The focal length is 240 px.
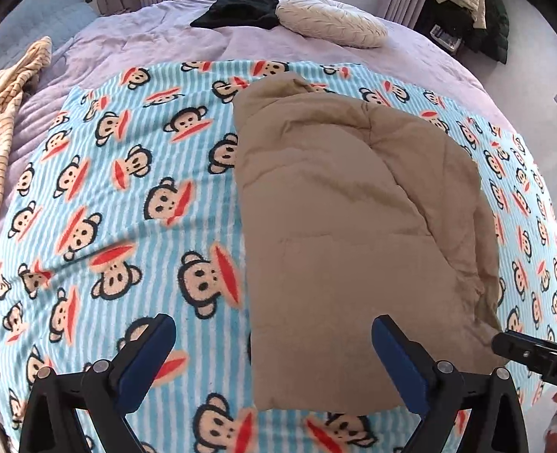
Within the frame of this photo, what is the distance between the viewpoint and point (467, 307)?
15.2 centimetres

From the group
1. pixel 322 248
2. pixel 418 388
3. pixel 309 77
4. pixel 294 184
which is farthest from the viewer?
pixel 309 77

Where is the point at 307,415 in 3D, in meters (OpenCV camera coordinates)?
(0.032, 0.191, 0.183)

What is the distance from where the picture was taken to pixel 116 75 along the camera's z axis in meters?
0.35

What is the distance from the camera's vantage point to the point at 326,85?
40.7 cm

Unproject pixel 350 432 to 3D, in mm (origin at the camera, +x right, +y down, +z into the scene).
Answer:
(79, 214, 169)

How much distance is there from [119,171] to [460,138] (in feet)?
2.28

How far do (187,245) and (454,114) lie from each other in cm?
68.9

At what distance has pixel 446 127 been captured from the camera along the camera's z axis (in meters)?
0.42

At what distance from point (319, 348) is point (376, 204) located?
0.372 feet

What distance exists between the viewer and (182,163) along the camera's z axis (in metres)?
0.30

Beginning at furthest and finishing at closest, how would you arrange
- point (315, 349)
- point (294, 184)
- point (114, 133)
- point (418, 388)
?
1. point (114, 133)
2. point (294, 184)
3. point (315, 349)
4. point (418, 388)

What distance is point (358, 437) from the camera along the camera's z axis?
0.17m

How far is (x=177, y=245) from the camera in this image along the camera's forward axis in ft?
0.85

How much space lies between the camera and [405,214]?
17.2 centimetres

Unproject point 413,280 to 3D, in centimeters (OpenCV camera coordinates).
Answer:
(9.8, 3.7, 14.8)

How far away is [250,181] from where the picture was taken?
21.8 centimetres

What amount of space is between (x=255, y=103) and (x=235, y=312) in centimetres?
23.8

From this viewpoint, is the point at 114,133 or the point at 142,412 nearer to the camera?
the point at 142,412

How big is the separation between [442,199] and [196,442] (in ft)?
1.11

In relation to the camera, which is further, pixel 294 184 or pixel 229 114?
pixel 229 114

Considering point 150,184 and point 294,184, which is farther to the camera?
point 150,184

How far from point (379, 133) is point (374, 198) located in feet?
0.27
